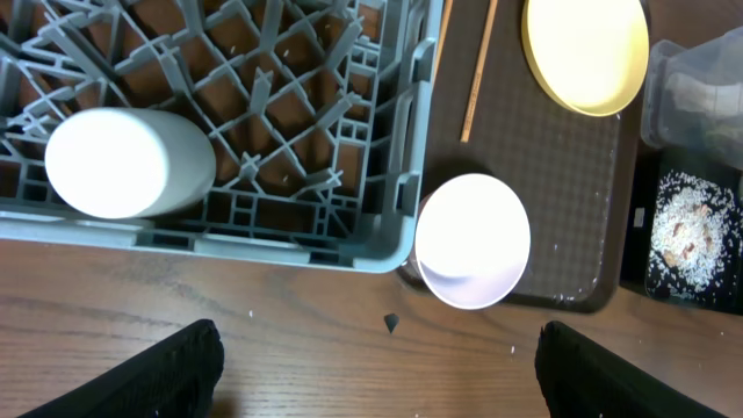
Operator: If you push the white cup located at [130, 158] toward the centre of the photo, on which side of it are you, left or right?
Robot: left
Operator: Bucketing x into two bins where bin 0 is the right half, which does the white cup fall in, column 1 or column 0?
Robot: column 1
